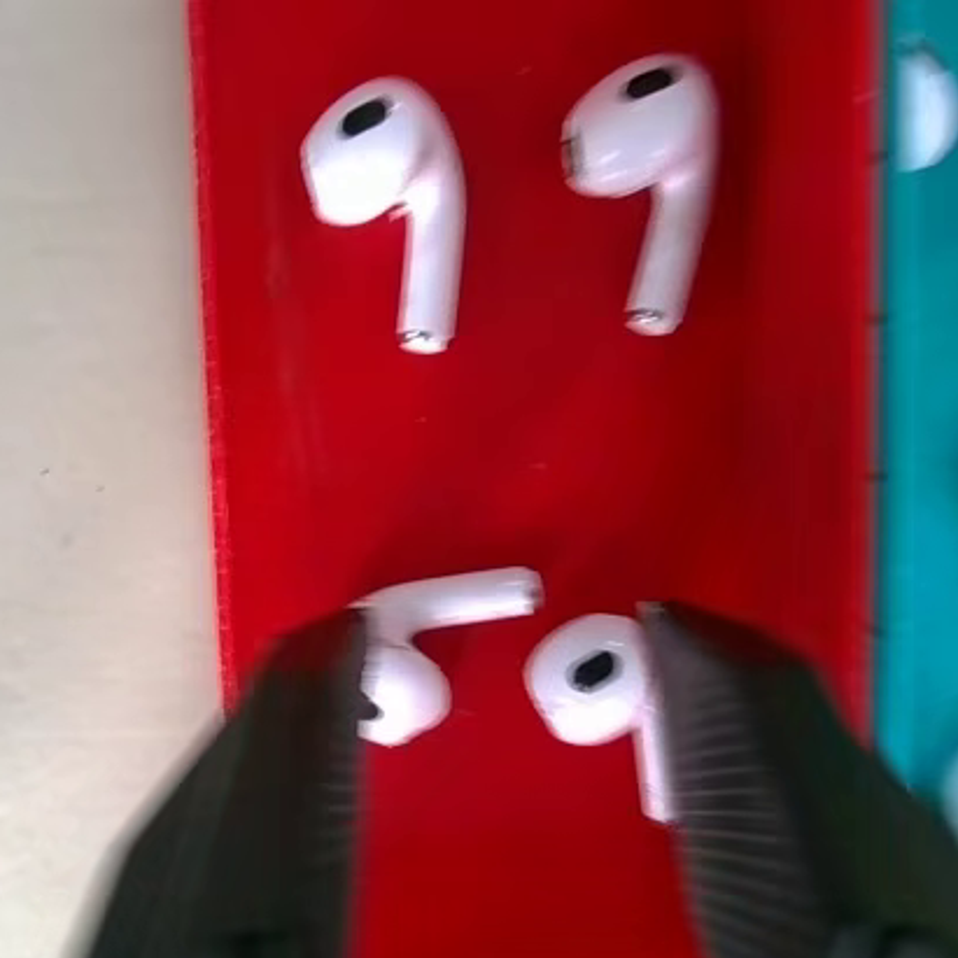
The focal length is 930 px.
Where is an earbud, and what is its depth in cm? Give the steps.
Position in the image: (381, 150)
Opposite edges: (339, 101), (458, 288)
Size in the image = √((458 − 339)² + (288 − 101)²) = 222 px
Physical size ≈ 2.8 cm
Distance from the camera = focal length × physical size / size in the image = 930 × 2.8 / 222 = 11.7 cm
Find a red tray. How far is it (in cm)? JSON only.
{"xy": [413, 448], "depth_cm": 13.2}
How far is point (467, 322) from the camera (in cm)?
13.2
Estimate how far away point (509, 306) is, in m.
0.13
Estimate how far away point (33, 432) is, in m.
0.14
